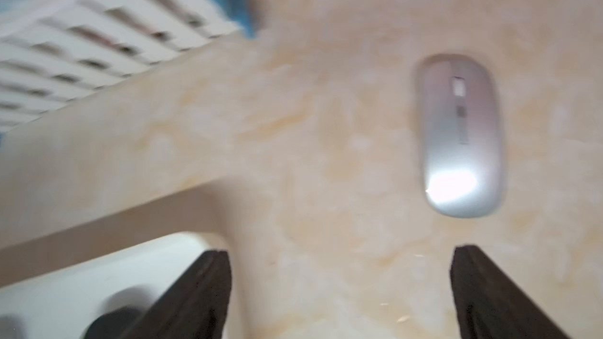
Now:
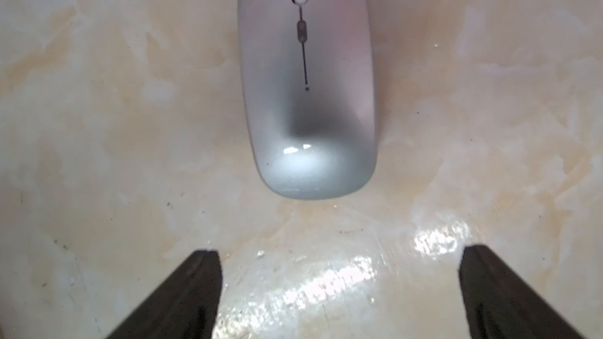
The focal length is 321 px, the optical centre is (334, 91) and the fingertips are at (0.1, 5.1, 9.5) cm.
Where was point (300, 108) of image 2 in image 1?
[457, 156]
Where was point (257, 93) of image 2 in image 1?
[430, 145]
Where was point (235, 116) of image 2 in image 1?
[406, 160]
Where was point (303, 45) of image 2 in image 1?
[461, 119]
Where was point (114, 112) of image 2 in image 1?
[331, 152]
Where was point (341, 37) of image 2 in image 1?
[482, 116]
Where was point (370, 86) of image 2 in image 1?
[497, 148]
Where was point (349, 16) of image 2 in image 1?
[486, 105]
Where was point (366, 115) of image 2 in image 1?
[495, 165]
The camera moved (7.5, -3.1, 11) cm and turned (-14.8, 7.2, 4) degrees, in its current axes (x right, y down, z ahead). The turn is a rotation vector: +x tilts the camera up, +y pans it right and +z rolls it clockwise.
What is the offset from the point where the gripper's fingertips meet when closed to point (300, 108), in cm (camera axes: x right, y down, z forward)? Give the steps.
Match in image 1: (457, 156)
Lens distortion: small
Without the rotation = (457, 156) rotated by (14.8, -7.2, -4) degrees = (412, 64)
Shift in x = 412 − 300 = 112 px
Pixels from centre = 412 − 334 = 78 px
Depth = (focal length × move right − pixels from centre × move ahead) / shift = (321 × 7.5 − 78 × 11) / 112 = (2407.5 − 858) / 112 = 1549.5 / 112 = 13.8 cm
Right of the camera = (x − centre x) × depth / focal length = (300 − 334) × 13.8 / 321 = -1.5 cm
Down from the camera = (y − centre y) × depth / focal length = (108 − 91) × 13.8 / 321 = 0.7 cm
From the fingertips = (right, down, depth) − fingertips = (-1.5, 0.7, 13.8) − (0.1, 5.1, 9.5) = (-1.6, -4.4, 4.3) cm
Is that point where the fingertips would close? no
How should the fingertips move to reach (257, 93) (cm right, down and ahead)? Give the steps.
Match in image 1: (430, 145)
Lens distortion: small
Without the rotation = (430, 145) rotated by (14.8, -7.2, -4) degrees = (387, 56)
Shift in x = 387 − 257 = 130 px
Pixels from centre = 387 − 334 = 53 px
Depth = (focal length × move right − pixels from centre × move ahead) / shift = (321 × 7.5 − 53 × 11) / 130 = (2407.5 − 583) / 130 = 1824.5 / 130 = 14.0 cm
Right of the camera = (x − centre x) × depth / focal length = (257 − 334) × 14.0 / 321 = -3.4 cm
Down from the camera = (y − centre y) × depth / focal length = (93 − 91) × 14.0 / 321 = 0.1 cm
From the fingertips = (right, down, depth) − fingertips = (-3.4, 0.1, 14.0) − (0.1, 5.1, 9.5) = (-3.5, -5.0, 4.5) cm
Is that point where the fingertips would close? no
